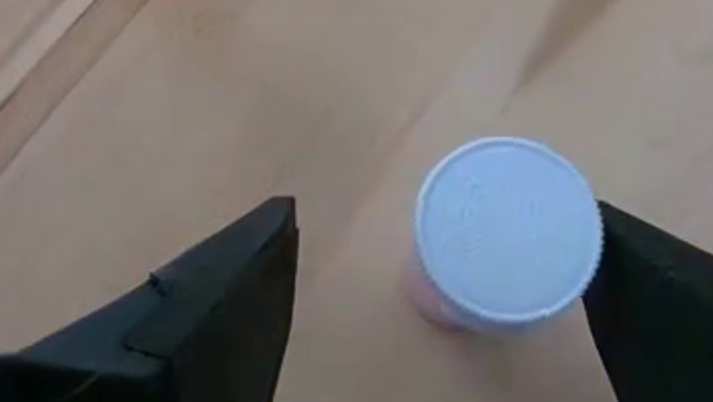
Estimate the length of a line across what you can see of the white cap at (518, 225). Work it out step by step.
Physical size ≈ 2.5 cm
Edge pixels: (427, 271), (589, 190)
Size in pixels = sqrt((589 - 427)^2 + (271 - 190)^2) = 181 px
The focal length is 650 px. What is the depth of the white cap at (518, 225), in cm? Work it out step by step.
Depth = focal length * physical size / size in pixels = 650 * 2.5 / 181 = 9.0 cm
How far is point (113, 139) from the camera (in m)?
0.154
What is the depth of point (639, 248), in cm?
8.5
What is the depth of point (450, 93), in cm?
16.3
